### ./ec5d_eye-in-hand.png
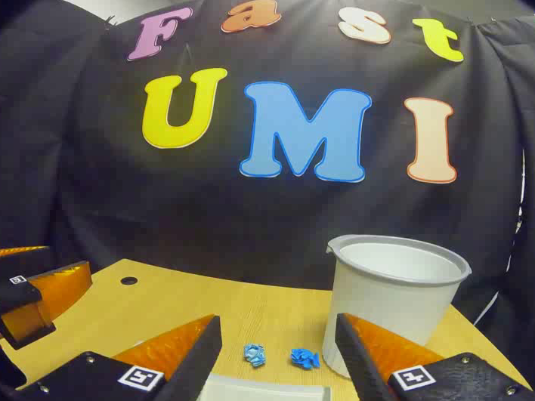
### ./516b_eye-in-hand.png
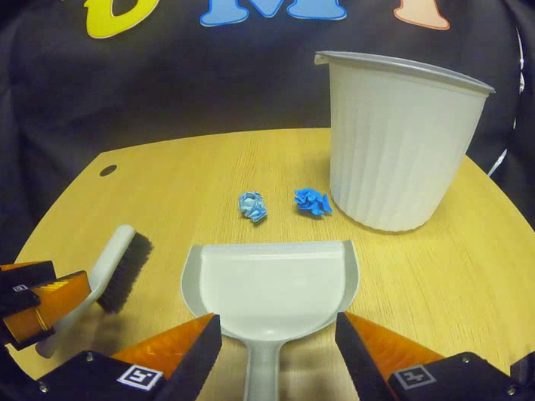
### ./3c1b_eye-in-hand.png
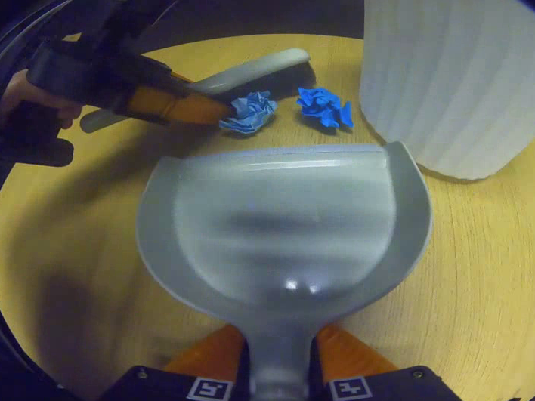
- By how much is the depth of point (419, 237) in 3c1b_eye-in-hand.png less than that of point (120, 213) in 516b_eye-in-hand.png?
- 10.8 in
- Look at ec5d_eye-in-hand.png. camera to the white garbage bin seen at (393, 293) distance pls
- about 9.1 in
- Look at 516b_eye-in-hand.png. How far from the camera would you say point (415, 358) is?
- about 2.8 in
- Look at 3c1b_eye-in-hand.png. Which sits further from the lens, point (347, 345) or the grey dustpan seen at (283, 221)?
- the grey dustpan seen at (283, 221)
